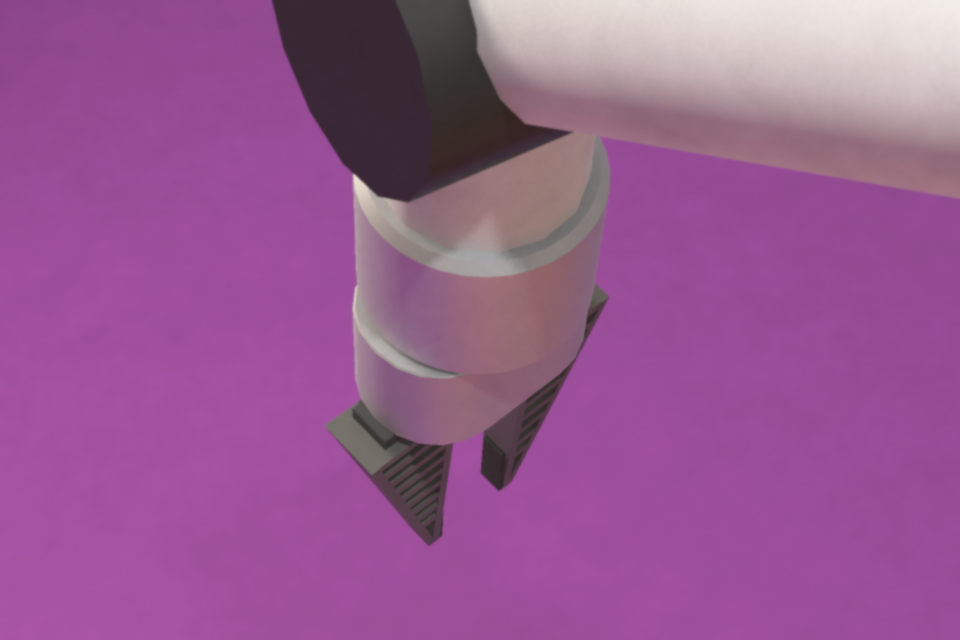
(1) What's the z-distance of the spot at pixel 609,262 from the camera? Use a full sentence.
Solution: Along the camera's viewing axis, the spot at pixel 609,262 is 2.01 m out.
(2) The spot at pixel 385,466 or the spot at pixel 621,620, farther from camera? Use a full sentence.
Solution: Of the spot at pixel 385,466 and the spot at pixel 621,620, the one farther from the camera is the spot at pixel 621,620.
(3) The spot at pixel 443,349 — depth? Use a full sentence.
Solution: The range from the camera to the spot at pixel 443,349 is 0.56 m.
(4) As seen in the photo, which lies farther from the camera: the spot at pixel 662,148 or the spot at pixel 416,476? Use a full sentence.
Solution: Between the spot at pixel 416,476 and the spot at pixel 662,148, the one that lies farther from the camera is the spot at pixel 662,148.
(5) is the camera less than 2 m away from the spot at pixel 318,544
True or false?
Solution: true
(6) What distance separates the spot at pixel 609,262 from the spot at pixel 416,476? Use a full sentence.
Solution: The spot at pixel 609,262 and the spot at pixel 416,476 sit about 1.38 m from each other.
